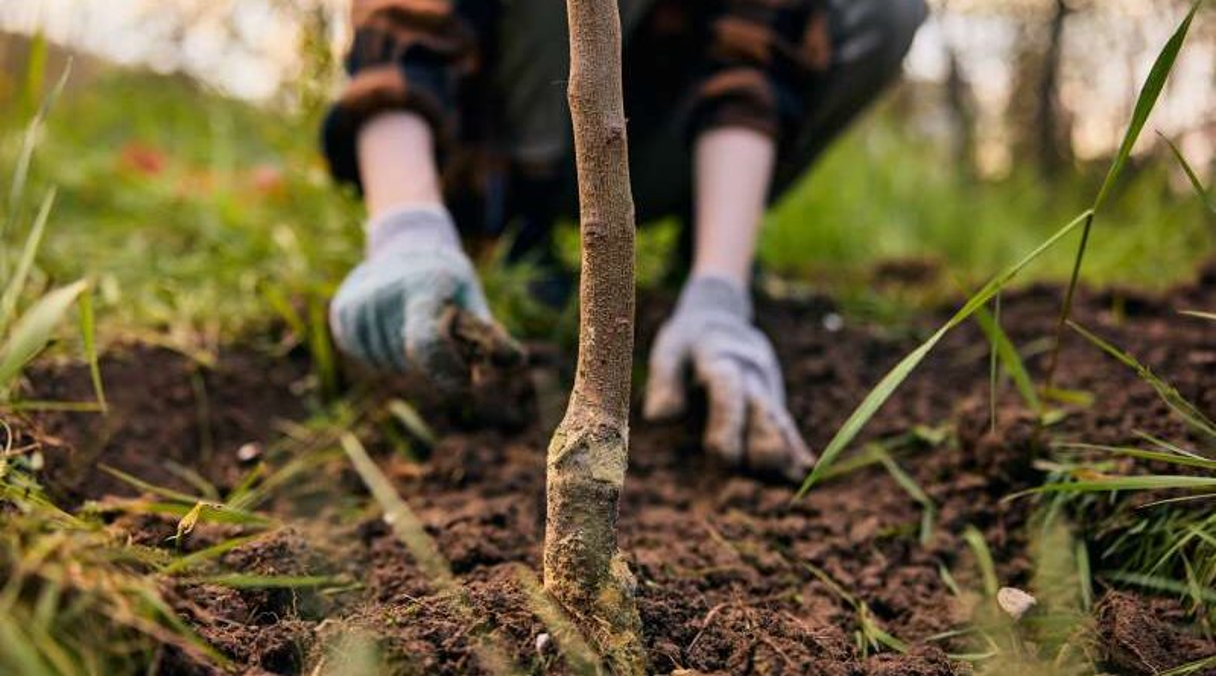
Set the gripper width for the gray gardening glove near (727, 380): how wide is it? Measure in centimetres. 12 centimetres.
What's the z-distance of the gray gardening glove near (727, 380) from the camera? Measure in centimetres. 103 centimetres.
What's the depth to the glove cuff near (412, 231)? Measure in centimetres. 103 centimetres.
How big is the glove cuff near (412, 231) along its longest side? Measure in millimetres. 70 millimetres.
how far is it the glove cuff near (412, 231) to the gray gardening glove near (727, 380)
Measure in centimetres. 28 centimetres.
